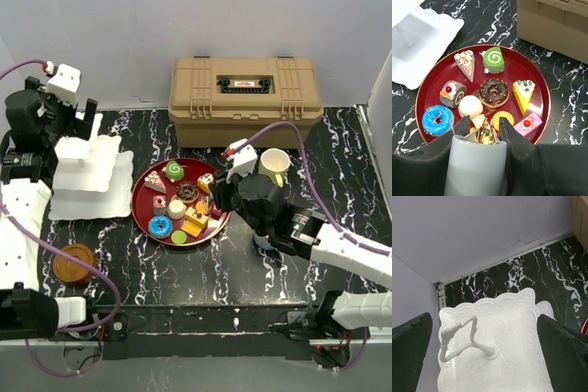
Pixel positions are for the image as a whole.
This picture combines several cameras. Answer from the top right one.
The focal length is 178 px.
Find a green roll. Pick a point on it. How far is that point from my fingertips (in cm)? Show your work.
Where the fingertips would meet: at (483, 120), depth ~ 14.9 cm
Green roll: at (493, 60), depth ~ 42.5 cm
Forward = object depth - fingertip depth = 42.5 - 14.9 = 27.6 cm
Right of the fingertips ~ 0.9 cm
Down from the fingertips ~ -11.2 cm
Straight-line distance = sqrt(forward**2 + right**2 + down**2) = sqrt(27.6**2 + 0.9**2 + (-11.2)**2) = 29.8 cm
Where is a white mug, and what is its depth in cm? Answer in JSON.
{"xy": [477, 167], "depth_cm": 7.6}
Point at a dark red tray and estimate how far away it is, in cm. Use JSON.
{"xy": [424, 87], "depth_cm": 42.5}
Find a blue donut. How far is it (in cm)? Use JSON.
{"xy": [437, 119], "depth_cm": 39.2}
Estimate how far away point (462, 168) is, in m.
0.076
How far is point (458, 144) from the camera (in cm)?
8.0
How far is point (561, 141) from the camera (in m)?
0.376
